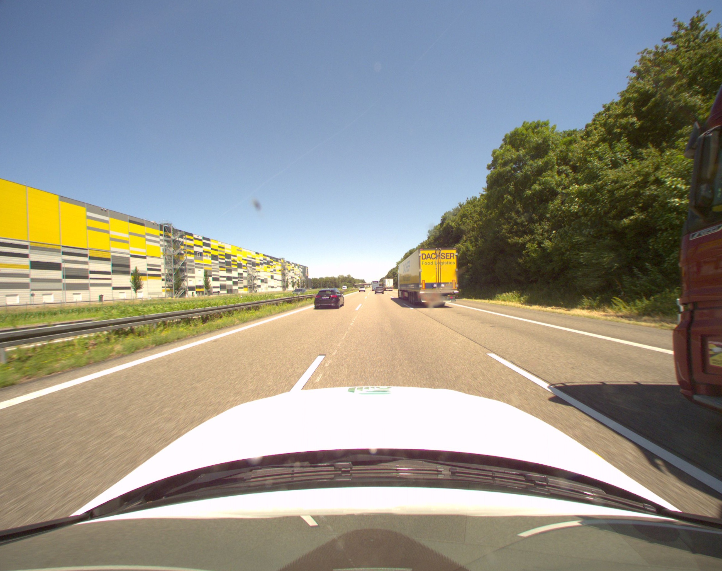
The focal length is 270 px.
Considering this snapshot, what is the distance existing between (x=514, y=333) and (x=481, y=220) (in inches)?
1136

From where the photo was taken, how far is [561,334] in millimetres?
7944

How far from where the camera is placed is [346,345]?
7078 millimetres

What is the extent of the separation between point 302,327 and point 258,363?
195 inches

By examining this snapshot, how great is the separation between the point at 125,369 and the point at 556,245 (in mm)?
23785

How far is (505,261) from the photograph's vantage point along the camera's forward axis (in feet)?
90.0

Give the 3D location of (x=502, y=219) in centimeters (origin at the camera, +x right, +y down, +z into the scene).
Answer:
(1371, -637, 2706)

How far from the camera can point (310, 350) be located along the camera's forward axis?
665cm

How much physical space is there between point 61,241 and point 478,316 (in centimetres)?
10272

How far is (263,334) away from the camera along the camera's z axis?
894 centimetres

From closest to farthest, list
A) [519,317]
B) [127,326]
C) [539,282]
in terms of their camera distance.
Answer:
[127,326], [519,317], [539,282]

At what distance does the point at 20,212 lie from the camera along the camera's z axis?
62.1 metres

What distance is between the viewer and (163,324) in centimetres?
1002

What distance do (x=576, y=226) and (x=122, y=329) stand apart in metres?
24.2

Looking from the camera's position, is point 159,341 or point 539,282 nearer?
point 159,341

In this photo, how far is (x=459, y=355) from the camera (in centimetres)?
581

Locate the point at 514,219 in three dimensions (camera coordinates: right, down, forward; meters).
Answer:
(13.86, -5.90, 25.18)

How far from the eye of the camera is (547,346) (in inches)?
254

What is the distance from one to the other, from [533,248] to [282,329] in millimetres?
21817

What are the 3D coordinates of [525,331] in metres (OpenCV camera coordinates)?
(5.00, 1.47, 8.48)

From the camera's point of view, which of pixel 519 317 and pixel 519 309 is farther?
pixel 519 309

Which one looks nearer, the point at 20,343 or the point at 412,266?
the point at 20,343

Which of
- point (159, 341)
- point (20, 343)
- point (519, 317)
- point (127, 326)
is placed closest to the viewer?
point (20, 343)
